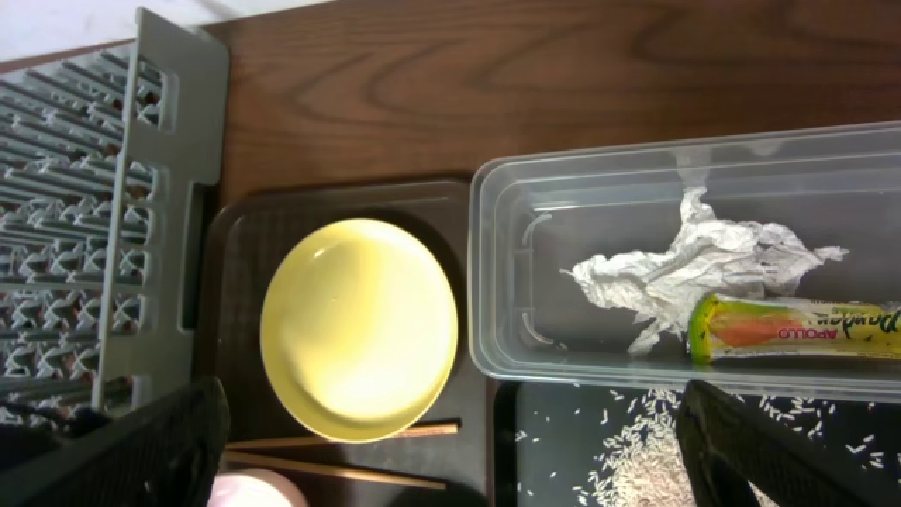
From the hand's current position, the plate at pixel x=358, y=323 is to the left.
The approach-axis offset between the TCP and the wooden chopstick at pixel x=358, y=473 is 20 cm.
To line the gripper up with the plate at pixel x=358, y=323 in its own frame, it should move 8 cm left and 15 cm down.
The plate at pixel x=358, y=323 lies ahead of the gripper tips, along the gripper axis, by 27 cm.
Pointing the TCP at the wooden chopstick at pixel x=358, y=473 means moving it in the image down.
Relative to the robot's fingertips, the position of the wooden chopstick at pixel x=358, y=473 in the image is lower.
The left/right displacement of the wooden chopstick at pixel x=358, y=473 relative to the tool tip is 8 cm left.
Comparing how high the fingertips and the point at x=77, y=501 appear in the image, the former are higher.
